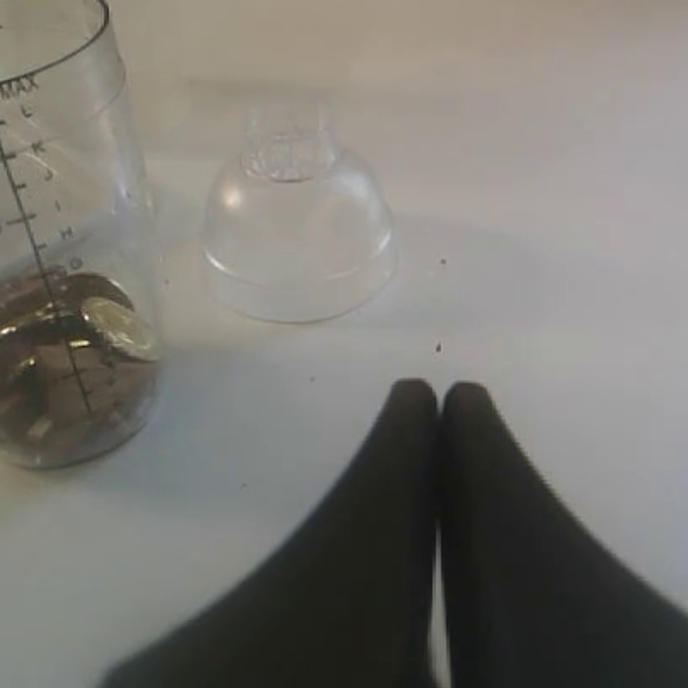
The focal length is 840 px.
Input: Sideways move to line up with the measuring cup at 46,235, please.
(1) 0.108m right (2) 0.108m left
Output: 2
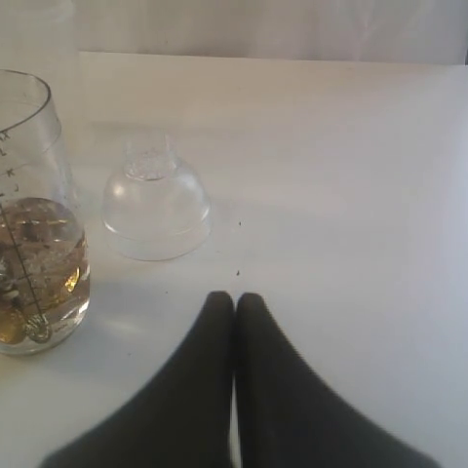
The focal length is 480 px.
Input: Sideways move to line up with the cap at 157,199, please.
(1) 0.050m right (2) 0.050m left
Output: 2
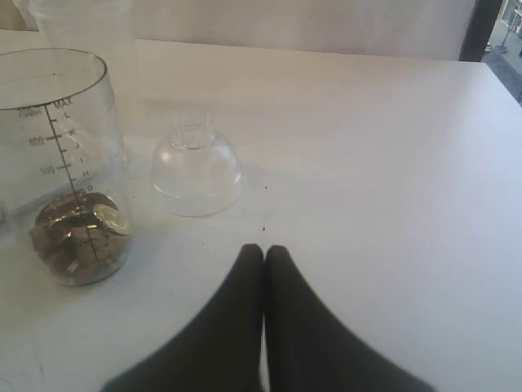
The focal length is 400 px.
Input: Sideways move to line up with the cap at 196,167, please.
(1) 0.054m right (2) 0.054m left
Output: 2
